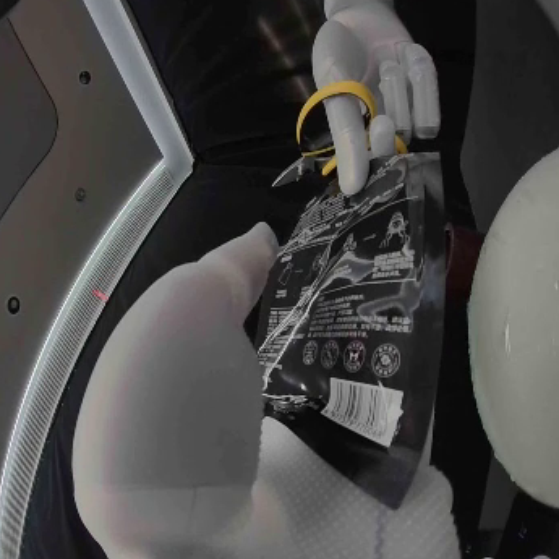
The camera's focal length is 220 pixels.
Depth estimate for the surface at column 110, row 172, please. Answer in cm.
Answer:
100.1
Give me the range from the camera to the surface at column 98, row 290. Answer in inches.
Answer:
40.2
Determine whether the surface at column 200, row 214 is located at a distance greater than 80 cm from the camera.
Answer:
yes
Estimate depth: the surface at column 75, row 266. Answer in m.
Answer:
0.889
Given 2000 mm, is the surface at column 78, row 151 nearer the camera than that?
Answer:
yes
